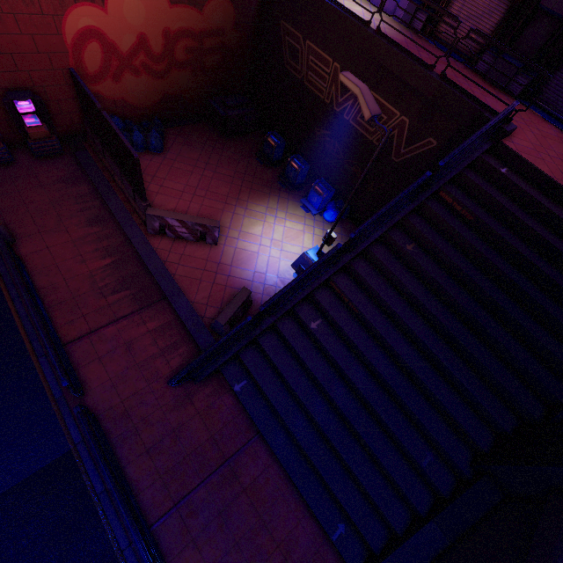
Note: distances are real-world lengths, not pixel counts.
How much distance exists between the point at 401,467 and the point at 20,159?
635 inches

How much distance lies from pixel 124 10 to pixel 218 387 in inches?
519

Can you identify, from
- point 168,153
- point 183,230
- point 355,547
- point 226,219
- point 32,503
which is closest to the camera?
point 32,503

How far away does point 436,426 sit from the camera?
7.09 meters

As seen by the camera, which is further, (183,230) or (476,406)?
(183,230)

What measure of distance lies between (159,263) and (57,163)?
611cm

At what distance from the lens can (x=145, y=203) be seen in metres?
9.63

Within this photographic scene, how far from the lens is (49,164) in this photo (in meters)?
10.7

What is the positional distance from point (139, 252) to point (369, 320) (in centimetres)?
784

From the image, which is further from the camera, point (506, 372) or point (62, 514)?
point (506, 372)

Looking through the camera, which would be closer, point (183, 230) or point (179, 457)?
point (179, 457)

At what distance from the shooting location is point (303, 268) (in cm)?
1058

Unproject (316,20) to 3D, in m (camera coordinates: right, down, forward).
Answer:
(1.35, -10.11, 10.91)

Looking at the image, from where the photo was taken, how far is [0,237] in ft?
24.8

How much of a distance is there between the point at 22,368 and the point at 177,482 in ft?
16.5

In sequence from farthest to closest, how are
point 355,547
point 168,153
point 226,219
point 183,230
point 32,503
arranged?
point 168,153, point 226,219, point 183,230, point 355,547, point 32,503

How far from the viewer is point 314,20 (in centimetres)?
1095

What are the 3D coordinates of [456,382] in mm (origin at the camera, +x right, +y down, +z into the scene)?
(4473, 2580, 7211)

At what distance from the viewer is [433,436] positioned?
6.96m

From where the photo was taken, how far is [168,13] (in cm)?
1066

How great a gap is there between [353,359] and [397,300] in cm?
208

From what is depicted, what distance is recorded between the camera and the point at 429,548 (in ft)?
20.7

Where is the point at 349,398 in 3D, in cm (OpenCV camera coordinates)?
(185, 319, 765)
